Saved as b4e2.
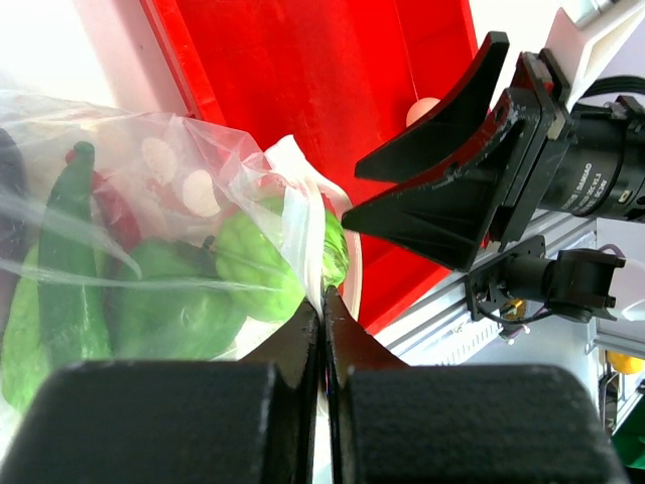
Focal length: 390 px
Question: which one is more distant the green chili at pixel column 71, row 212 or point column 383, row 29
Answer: point column 383, row 29

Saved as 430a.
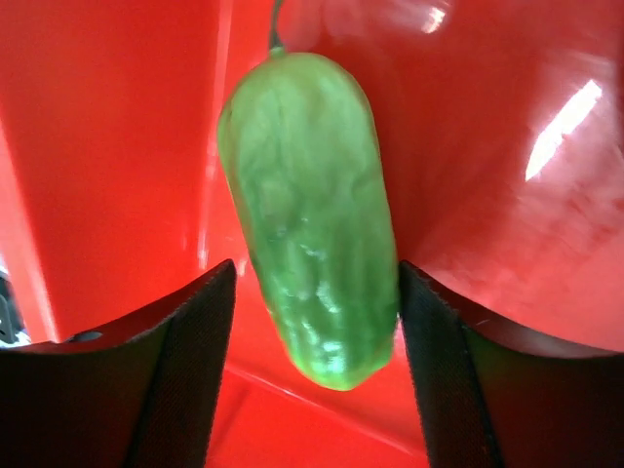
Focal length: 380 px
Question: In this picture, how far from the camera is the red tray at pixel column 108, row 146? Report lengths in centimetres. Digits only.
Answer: 10.7

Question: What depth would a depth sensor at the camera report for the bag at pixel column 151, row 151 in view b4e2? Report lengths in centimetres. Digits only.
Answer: 27.2

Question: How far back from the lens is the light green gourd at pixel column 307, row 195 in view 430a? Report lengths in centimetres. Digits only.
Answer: 10.6

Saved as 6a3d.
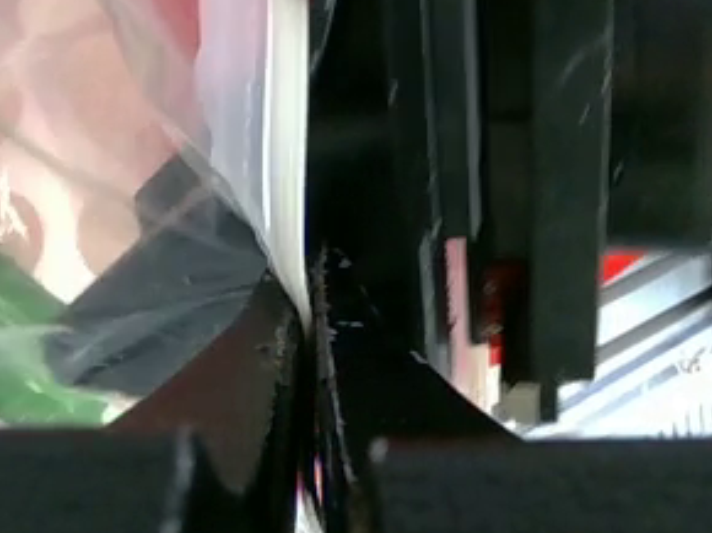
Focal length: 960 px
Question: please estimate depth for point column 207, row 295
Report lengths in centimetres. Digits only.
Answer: 15.3

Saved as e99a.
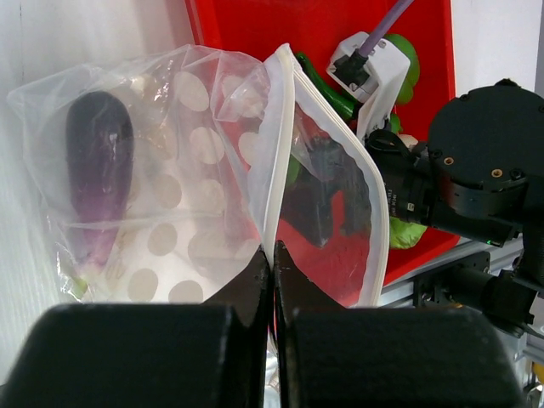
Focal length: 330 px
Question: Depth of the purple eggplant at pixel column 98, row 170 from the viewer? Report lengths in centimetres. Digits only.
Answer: 27.1

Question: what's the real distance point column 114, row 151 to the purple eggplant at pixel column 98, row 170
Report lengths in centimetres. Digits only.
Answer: 2.0

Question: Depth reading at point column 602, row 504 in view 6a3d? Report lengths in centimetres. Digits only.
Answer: 3.6

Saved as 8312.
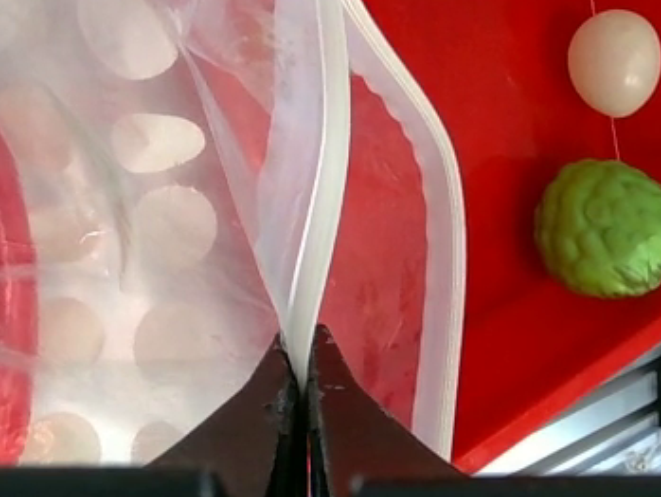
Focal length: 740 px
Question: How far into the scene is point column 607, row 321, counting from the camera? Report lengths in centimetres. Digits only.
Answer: 37.6

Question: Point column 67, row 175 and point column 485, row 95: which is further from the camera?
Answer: point column 485, row 95

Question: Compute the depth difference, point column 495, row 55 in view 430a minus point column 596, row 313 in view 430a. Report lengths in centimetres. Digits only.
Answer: -2.9

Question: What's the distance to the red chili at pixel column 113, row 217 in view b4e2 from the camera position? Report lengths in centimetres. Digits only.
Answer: 25.4

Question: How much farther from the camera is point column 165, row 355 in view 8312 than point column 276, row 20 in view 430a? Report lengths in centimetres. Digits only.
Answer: 18.1

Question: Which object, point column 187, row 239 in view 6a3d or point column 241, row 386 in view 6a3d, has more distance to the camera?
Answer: point column 187, row 239 in view 6a3d

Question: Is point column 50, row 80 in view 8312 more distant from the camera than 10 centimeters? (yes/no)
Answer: yes

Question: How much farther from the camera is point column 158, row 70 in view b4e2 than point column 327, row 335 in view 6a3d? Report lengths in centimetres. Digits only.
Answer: 18.1

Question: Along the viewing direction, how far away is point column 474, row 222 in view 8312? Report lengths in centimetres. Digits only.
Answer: 39.5

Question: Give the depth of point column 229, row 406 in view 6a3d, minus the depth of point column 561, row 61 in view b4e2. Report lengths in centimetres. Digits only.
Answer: -8.3

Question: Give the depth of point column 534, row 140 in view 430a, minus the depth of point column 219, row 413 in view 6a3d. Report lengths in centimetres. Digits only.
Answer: 3.0

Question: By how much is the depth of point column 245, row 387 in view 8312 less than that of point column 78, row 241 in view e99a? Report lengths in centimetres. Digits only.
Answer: 16.3

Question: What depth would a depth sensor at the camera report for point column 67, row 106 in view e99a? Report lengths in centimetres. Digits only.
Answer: 26.3

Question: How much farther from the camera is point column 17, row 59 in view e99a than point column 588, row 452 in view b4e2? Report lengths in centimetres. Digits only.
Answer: 21.8

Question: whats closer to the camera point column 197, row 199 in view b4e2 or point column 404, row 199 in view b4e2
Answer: point column 404, row 199 in view b4e2

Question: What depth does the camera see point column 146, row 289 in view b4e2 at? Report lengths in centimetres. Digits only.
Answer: 24.5

